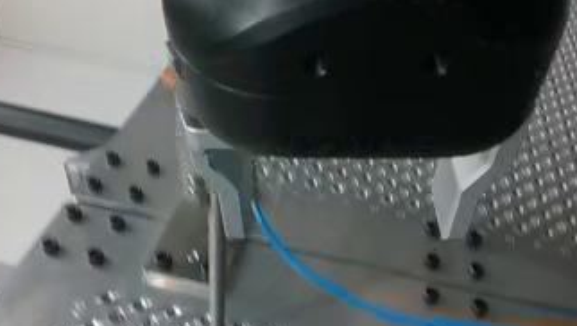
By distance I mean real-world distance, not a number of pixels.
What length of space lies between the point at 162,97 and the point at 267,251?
0.197 metres

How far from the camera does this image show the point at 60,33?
5.808ft

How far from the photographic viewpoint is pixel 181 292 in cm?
33.2

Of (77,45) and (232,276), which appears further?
(77,45)

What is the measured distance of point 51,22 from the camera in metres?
1.757

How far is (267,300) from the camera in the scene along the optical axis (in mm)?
334

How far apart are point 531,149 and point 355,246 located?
21.4 centimetres

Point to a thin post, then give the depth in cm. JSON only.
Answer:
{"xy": [215, 278], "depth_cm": 26.8}

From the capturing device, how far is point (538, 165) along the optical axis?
0.466m

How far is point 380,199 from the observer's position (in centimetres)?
41.4

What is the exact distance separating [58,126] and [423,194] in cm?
32.1

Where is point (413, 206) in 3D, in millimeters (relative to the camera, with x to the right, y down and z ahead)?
(95, 33, 411)

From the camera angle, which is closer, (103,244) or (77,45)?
(103,244)

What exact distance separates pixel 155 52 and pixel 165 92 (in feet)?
4.281

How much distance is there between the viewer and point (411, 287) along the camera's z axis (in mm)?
351

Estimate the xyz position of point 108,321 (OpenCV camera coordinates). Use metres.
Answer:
(-0.103, 0.091, 0.312)

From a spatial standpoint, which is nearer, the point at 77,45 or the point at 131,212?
the point at 131,212

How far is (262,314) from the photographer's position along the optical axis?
1.067 feet
